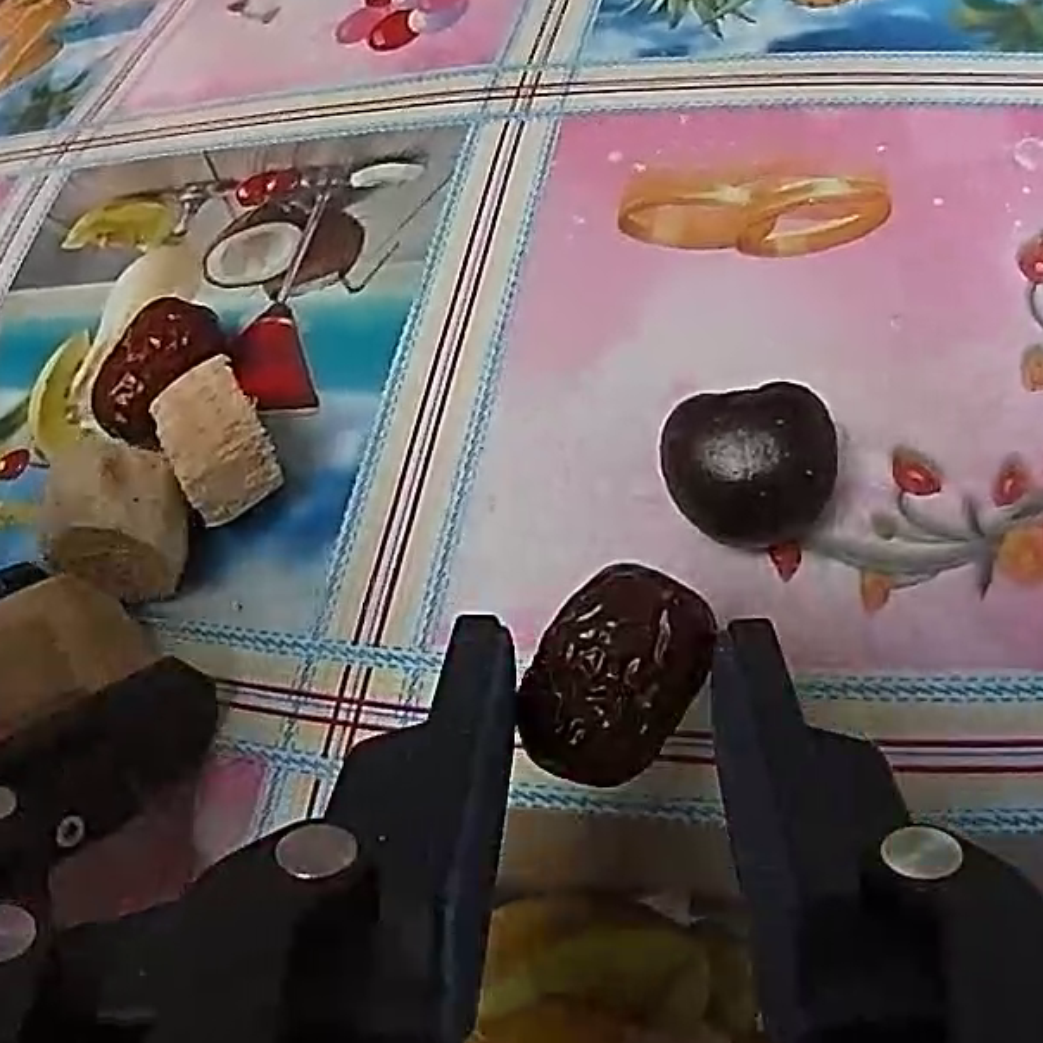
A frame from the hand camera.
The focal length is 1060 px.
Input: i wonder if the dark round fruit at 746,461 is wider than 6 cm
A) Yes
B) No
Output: B)
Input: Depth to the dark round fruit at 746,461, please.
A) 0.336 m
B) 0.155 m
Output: B)
